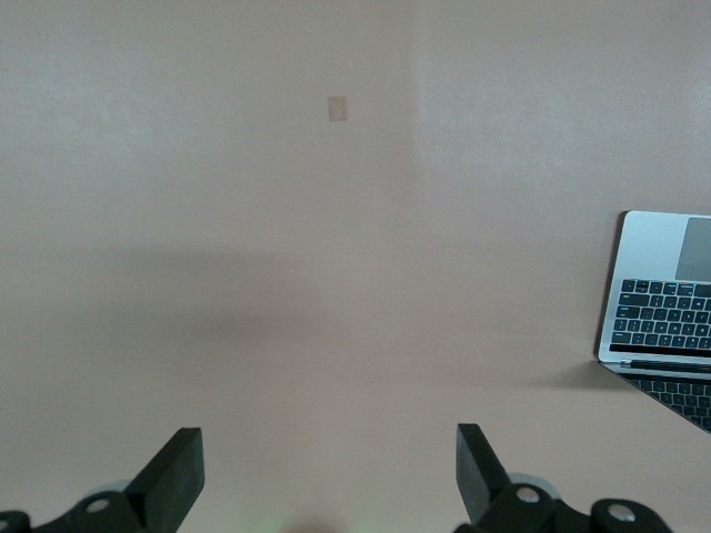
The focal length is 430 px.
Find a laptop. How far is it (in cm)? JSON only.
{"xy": [656, 324], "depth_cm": 58.7}
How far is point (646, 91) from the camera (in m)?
0.53
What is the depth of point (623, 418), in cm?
62.2
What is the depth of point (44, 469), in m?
0.65
